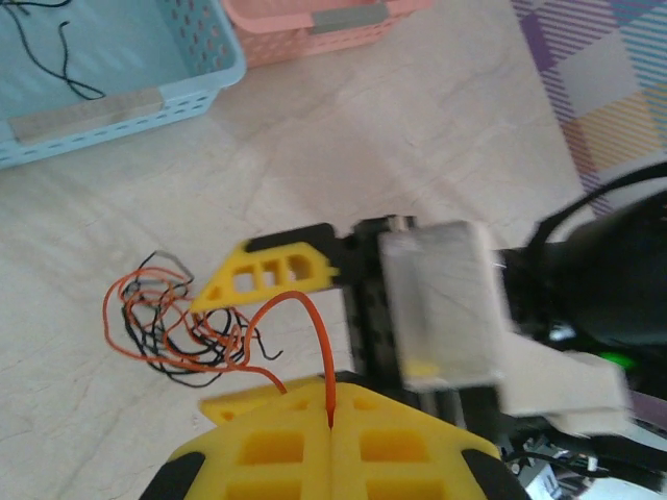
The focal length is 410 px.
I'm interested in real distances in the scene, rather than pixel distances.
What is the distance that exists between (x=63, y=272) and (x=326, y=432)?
0.923ft

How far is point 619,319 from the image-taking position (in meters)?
0.15

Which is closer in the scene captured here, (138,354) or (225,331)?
(138,354)

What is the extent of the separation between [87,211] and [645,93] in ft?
2.22

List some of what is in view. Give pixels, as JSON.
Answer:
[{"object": "thin black wire", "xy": [66, 57]}]

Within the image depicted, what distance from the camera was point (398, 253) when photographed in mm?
103

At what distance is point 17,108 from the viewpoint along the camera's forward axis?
0.28m

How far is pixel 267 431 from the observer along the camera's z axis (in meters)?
0.07

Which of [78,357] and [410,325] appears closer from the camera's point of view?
[410,325]

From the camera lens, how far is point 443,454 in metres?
0.06

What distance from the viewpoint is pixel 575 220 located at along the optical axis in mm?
566

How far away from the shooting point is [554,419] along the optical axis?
0.10 m

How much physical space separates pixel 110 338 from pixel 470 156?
0.42m

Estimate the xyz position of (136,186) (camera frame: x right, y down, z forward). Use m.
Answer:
(-0.146, -0.049, 0.311)

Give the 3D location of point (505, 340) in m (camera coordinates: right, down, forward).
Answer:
(0.044, 0.022, 0.100)

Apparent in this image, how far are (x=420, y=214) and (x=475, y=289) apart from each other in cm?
34.6

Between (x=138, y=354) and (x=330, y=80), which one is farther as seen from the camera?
(x=330, y=80)

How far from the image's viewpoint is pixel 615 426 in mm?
99
